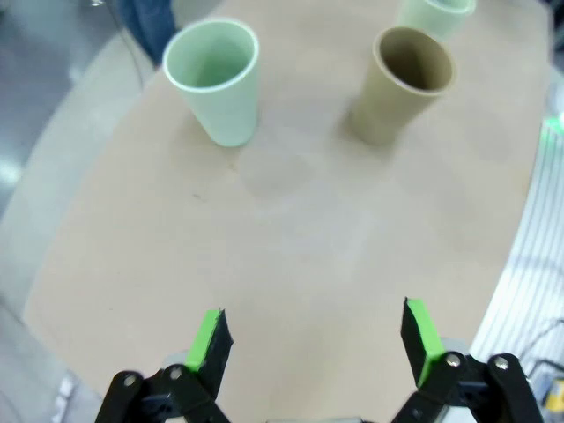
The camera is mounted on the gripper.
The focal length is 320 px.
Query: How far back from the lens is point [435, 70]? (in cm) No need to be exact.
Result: about 30 cm
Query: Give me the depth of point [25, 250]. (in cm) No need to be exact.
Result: about 126 cm
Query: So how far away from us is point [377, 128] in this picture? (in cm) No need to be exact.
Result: about 36 cm
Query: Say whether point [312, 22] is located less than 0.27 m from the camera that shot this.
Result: nope
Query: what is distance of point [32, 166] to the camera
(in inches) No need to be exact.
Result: about 53 in
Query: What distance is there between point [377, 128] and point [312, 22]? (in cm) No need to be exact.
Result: about 24 cm
